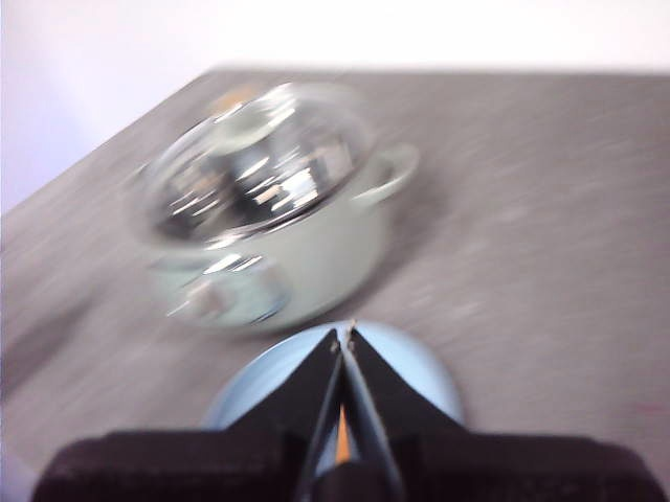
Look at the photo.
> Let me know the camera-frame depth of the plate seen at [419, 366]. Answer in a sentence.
Measured from the camera, the plate seen at [419, 366] is 39.4 cm away.
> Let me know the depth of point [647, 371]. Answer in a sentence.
Measured from the camera, point [647, 371] is 36.4 cm away.
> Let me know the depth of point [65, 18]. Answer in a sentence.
Measured from the camera, point [65, 18] is 94.5 cm away.
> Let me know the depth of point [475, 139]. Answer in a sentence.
Measured from the camera, point [475, 139] is 63.3 cm away.
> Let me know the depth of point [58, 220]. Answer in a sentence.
Measured from the camera, point [58, 220] is 71.9 cm away.
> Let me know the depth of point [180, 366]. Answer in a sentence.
Measured from the camera, point [180, 366] is 47.0 cm away.
